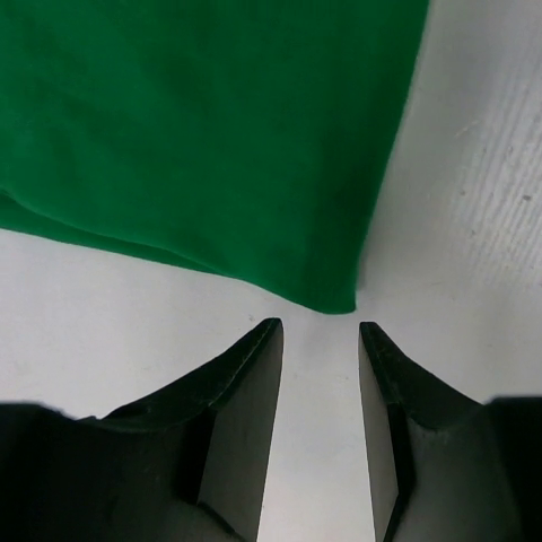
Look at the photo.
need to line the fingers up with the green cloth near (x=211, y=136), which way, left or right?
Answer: left
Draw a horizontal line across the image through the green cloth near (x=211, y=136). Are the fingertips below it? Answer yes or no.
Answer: yes
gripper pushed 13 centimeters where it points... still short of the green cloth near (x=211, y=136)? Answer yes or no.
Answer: no
